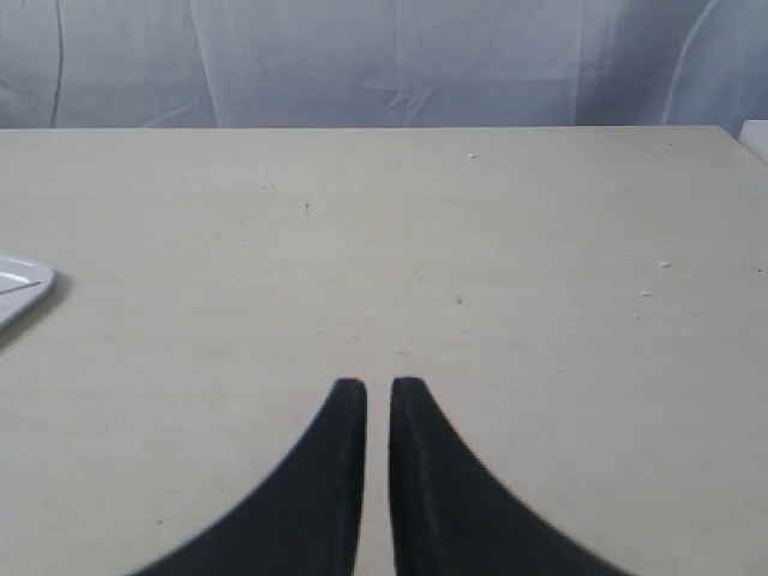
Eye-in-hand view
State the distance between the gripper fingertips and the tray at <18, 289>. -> I'd put it at 41.5 centimeters.
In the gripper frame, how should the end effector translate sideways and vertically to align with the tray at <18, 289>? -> It's 26.3 centimeters to the left and 9.9 centimeters down in the gripper's frame.
